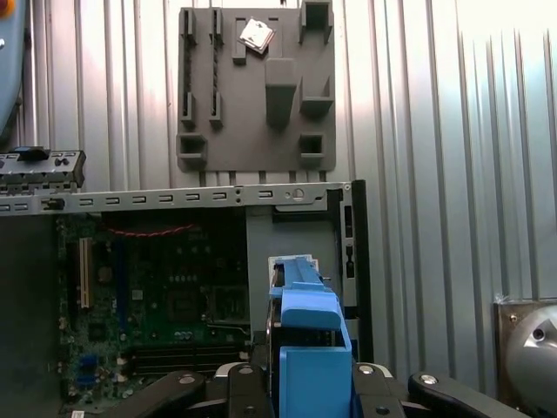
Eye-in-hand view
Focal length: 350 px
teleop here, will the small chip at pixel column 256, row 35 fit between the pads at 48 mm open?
Yes
